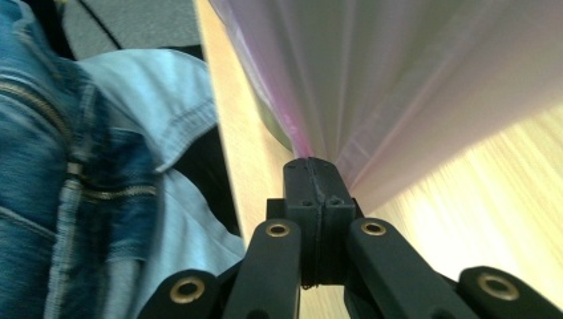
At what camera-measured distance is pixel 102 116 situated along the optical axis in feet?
0.71

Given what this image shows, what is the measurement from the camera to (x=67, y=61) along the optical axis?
220 millimetres

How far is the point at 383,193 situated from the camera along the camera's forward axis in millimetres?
182

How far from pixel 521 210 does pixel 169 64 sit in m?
0.35

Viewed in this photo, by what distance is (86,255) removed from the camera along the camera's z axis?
169 mm

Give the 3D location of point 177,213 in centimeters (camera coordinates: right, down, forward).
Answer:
(-8.6, 4.5, 23.9)

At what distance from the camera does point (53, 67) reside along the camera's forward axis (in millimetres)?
187

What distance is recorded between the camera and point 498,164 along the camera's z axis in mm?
195

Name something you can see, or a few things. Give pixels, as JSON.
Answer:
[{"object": "bag", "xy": [400, 80]}]

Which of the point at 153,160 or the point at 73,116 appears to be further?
the point at 153,160

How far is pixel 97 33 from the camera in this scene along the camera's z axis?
3.823 feet

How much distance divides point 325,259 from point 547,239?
0.18 m

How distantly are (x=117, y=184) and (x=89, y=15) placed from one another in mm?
1377

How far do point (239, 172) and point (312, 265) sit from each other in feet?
0.40

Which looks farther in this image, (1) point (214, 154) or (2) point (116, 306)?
(1) point (214, 154)

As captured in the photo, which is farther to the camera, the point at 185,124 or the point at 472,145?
the point at 185,124

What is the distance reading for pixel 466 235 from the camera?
17.4 cm

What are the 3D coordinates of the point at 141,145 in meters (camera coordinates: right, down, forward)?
(-0.117, -0.012, 0.242)
